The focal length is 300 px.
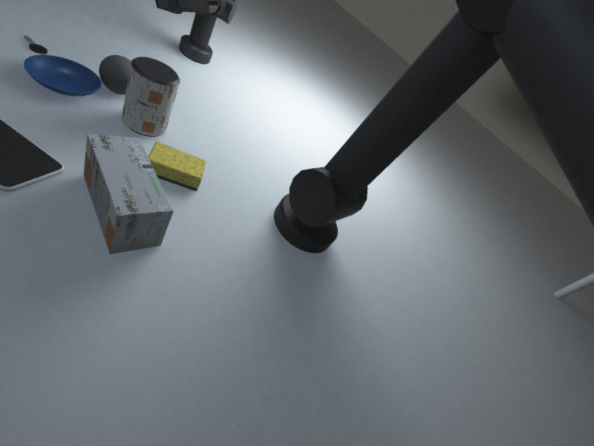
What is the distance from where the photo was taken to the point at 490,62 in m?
0.347

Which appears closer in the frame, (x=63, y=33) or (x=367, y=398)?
(x=367, y=398)

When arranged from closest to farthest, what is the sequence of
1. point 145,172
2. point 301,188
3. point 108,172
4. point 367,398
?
point 108,172
point 145,172
point 367,398
point 301,188

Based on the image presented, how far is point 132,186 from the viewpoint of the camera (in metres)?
0.361

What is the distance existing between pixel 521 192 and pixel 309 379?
2.372 meters

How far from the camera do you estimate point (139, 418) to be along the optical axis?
284mm

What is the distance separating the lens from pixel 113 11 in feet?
2.567

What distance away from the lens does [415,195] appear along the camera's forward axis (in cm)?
102.7

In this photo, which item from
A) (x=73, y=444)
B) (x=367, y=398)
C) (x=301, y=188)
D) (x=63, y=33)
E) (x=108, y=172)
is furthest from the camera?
(x=63, y=33)

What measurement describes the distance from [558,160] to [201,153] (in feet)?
1.748

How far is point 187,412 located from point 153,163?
1.135 feet

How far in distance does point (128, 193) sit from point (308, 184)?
262 millimetres

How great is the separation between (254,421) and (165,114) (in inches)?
19.13

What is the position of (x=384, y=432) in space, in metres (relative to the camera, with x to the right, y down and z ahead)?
(0.117, 0.280, 0.402)

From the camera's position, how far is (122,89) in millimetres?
552

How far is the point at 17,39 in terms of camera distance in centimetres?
53.4

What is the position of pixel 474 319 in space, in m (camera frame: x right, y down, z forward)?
(0.413, 0.224, 0.703)

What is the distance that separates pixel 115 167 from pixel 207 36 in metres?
0.622

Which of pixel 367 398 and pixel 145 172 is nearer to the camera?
pixel 145 172

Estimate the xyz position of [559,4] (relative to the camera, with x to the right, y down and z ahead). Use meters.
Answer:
(0.227, -0.189, 0.261)

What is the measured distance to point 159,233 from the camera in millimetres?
388

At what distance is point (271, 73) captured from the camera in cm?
108.5
